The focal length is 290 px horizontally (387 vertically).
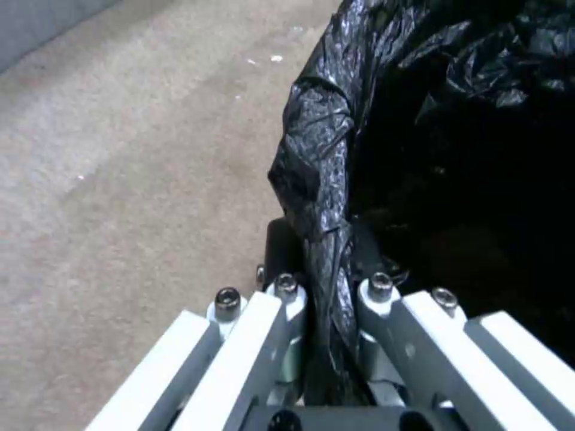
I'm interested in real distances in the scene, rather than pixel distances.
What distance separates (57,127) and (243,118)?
8.89 inches

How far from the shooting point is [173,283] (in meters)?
0.324

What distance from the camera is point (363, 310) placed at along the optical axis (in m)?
0.094

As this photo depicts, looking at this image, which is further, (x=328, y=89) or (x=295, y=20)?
(x=295, y=20)

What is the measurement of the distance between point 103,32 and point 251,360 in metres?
0.472

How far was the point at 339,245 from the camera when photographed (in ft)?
0.326

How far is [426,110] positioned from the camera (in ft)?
0.563

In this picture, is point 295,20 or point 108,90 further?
point 295,20

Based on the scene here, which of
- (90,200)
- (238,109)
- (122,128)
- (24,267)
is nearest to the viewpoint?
(24,267)

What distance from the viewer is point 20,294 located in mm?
278

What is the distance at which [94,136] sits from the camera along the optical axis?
352 mm

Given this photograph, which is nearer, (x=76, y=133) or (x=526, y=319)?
(x=526, y=319)

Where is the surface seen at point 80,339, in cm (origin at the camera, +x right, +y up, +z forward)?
(-20.2, -9.0, 28.3)

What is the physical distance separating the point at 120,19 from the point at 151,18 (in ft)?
0.139

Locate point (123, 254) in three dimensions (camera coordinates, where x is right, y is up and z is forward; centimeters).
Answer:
(-17.9, -3.2, 31.8)

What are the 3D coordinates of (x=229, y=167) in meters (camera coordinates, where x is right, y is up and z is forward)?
(-0.078, 0.048, 0.392)

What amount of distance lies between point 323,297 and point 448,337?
3.7 centimetres

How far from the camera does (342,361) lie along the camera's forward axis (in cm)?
9.4

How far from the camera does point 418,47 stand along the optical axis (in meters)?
0.150

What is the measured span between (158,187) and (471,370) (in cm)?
35.5

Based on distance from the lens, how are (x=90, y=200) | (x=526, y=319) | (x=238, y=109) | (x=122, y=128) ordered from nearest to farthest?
(x=526, y=319) → (x=90, y=200) → (x=122, y=128) → (x=238, y=109)

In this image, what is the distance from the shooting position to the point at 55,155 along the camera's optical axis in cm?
33.1

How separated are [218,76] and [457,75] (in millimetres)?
354
